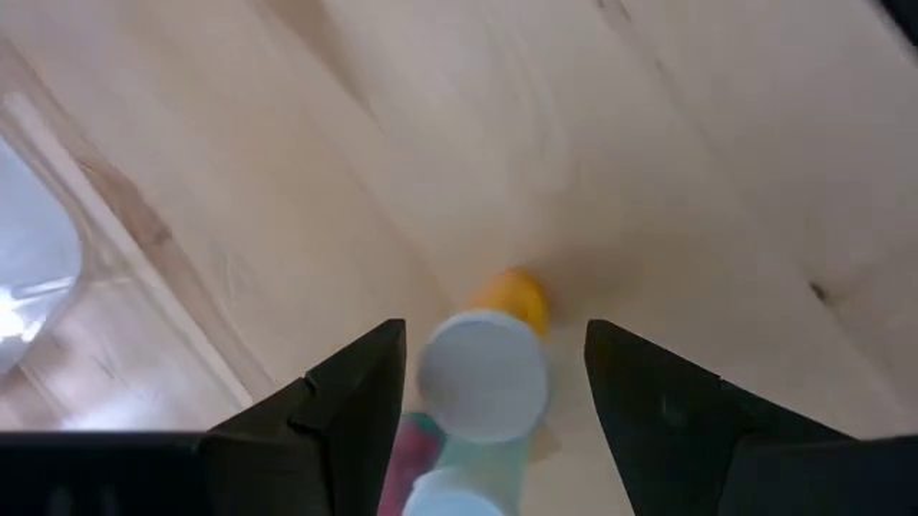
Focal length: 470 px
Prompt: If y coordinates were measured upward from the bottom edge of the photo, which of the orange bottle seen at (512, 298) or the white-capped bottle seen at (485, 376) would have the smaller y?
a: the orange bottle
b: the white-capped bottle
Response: b: the white-capped bottle

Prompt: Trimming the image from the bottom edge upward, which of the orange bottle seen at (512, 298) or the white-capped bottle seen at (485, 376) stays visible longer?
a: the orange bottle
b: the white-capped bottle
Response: a: the orange bottle

